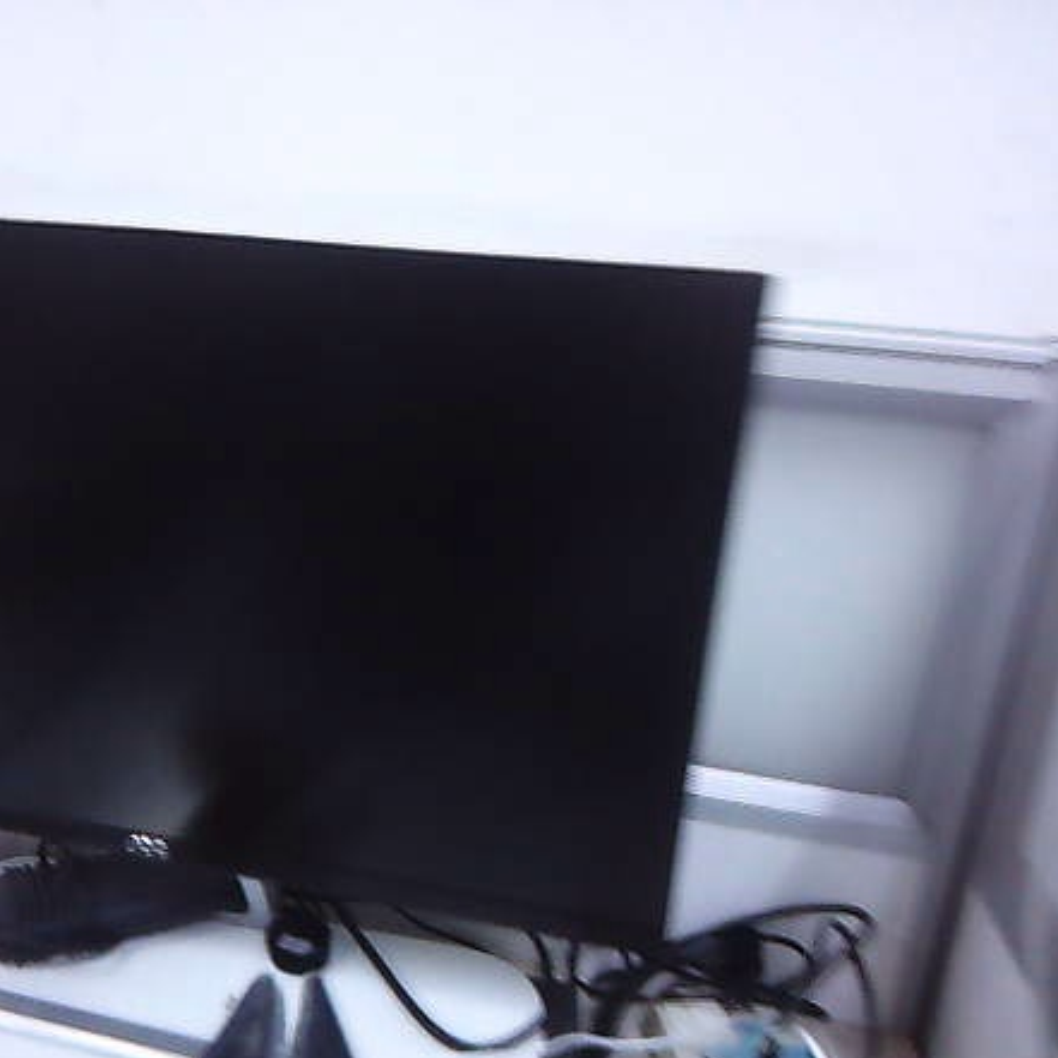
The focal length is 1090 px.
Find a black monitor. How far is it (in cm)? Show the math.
Pixel: (286, 557)
Endpoints: (176, 847), (222, 237)
Span in the image = √((222 - 176)² + (847 - 237)²) = 612 px
Real span ≈ 31.6 cm
Distance = focal length × real span / span in the image = 1090 × 31.6 / 612 = 56.3 cm
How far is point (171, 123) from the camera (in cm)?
67.5
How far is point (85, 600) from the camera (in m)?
0.56
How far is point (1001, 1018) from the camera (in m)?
0.59
